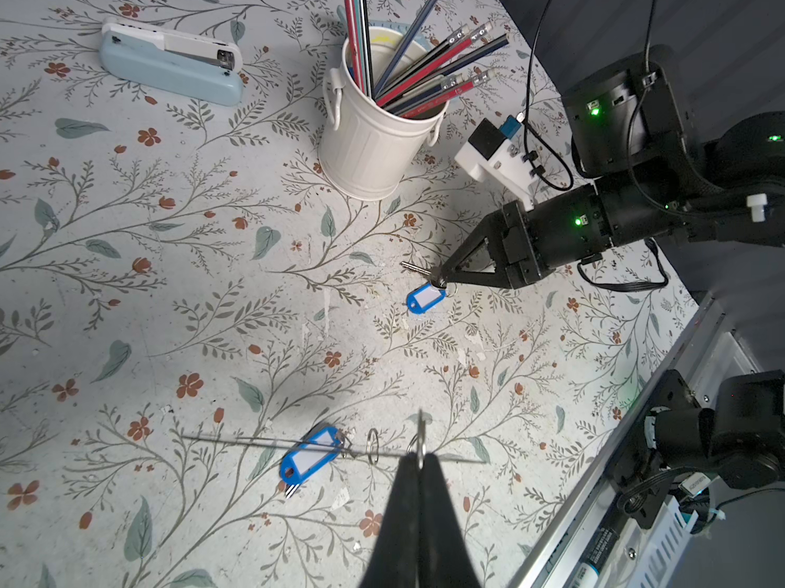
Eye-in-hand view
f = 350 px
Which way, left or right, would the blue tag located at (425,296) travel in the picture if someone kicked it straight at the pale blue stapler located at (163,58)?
left

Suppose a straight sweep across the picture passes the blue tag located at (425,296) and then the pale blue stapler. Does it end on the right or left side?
left

